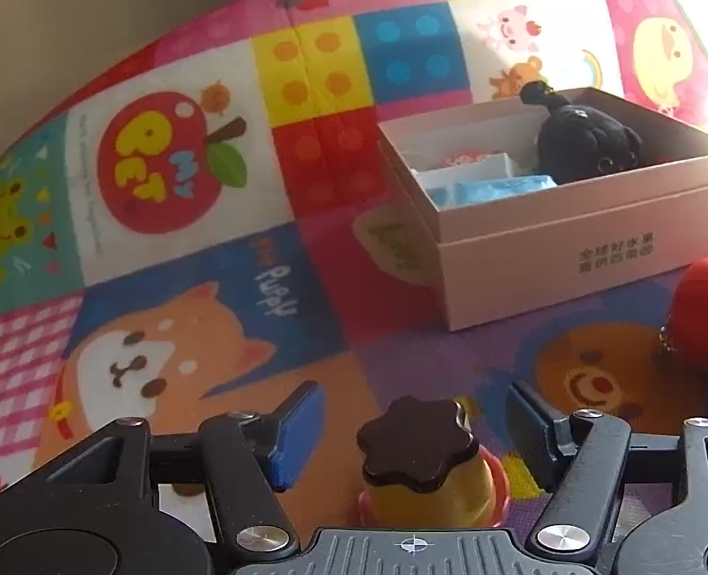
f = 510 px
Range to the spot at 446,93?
45.9 cm.
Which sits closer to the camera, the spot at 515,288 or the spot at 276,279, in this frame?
The spot at 515,288.
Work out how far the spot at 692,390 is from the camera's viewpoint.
18.5 cm.
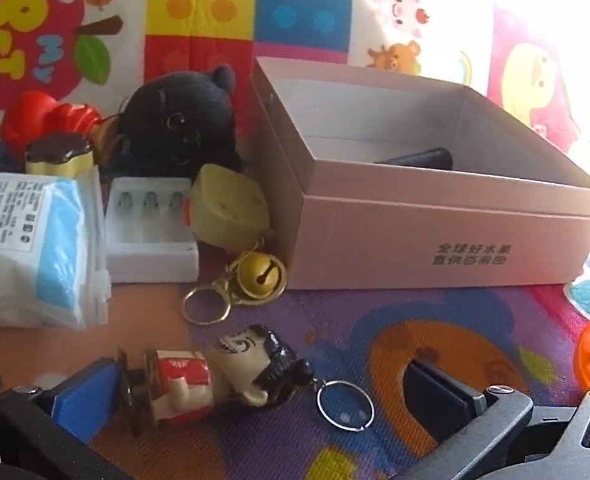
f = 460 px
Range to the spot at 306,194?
19.7 cm.
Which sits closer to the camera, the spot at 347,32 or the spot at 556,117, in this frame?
The spot at 347,32.
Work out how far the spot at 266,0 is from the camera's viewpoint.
39.1 cm.
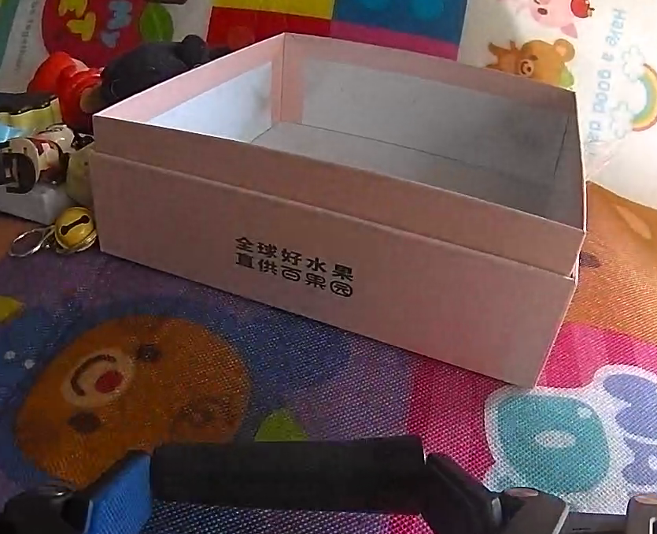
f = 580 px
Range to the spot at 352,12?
42.3 cm.
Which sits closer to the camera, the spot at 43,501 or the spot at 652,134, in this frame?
The spot at 43,501.
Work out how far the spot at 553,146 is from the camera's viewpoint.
33.9 cm.
